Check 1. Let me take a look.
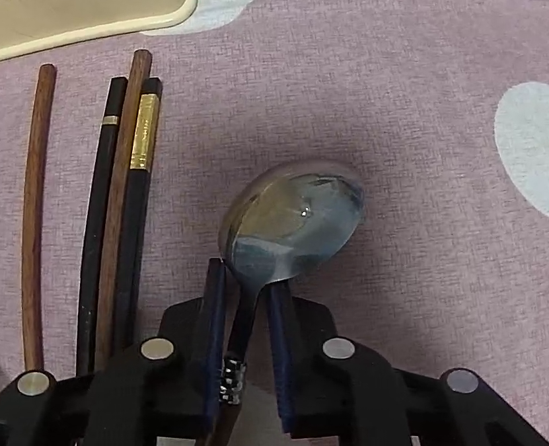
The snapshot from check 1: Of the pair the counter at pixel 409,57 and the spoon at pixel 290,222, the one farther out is the counter.
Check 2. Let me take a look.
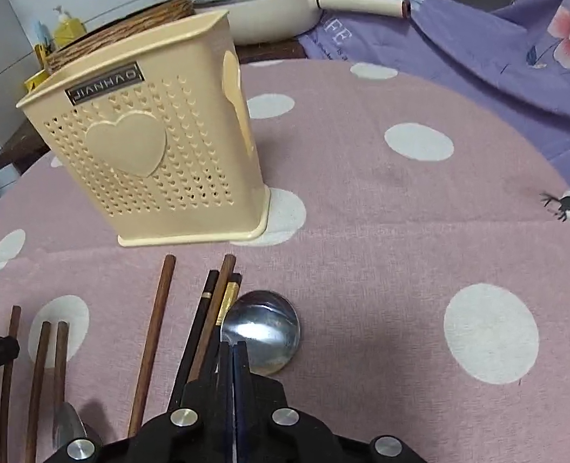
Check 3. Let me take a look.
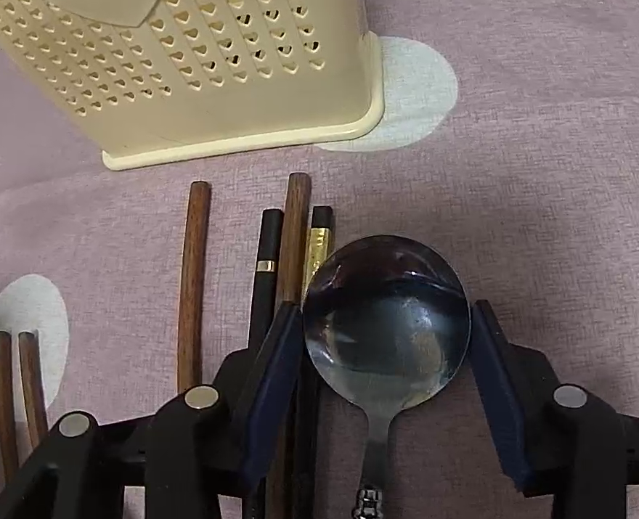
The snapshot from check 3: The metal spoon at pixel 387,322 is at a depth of 4 inches.
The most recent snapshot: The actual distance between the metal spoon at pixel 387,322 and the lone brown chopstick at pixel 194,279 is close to 3 inches.
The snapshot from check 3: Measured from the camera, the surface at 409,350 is 4 inches away.
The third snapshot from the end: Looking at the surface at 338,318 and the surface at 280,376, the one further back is the surface at 338,318.
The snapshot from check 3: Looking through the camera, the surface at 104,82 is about 6 inches away.
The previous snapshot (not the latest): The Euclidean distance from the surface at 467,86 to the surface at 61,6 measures 44 inches.
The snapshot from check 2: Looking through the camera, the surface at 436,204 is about 10 inches away.
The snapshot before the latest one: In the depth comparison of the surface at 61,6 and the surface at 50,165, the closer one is the surface at 50,165.
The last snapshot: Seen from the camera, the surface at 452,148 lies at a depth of 6 inches.
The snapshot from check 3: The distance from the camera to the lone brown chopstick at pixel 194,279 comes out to 6 inches.
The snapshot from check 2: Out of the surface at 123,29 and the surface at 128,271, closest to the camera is the surface at 128,271.
